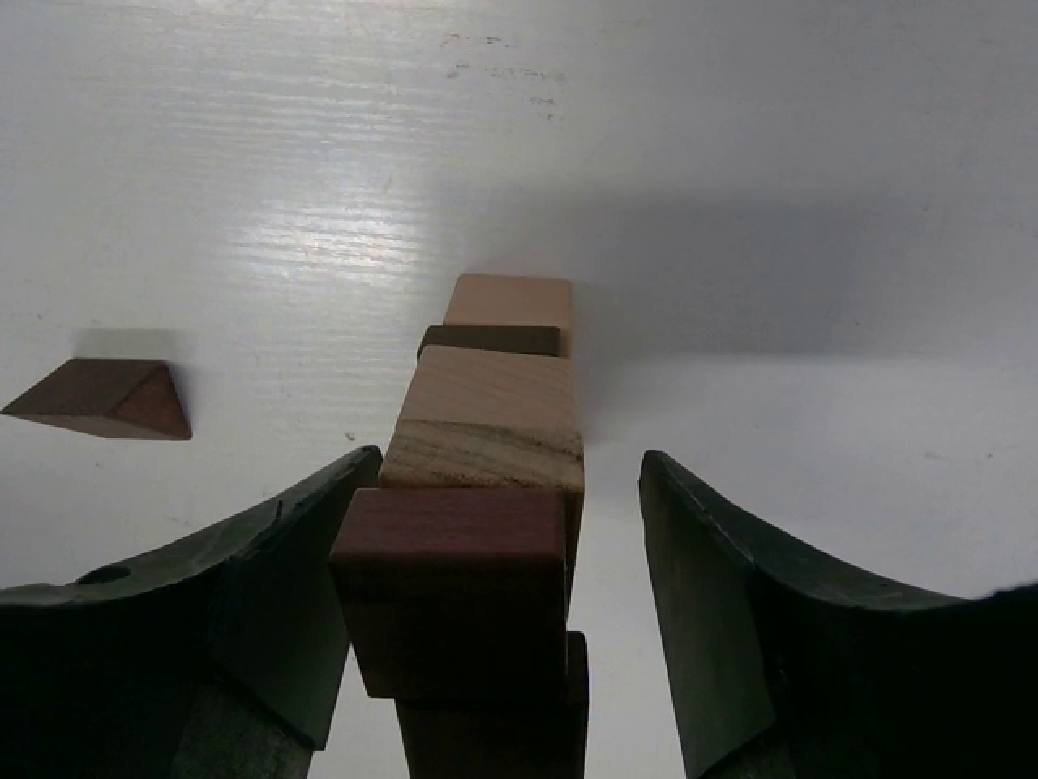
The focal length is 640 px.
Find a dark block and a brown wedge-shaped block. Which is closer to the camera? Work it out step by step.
Dark block: pixel (448, 575), depth ≈ 7.9 cm
Brown wedge-shaped block: pixel (109, 398), depth ≈ 17.0 cm
Depths: 7.9 < 17.0
Closer: dark block
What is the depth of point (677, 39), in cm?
13.8
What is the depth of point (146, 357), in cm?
18.6
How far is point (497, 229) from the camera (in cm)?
16.2
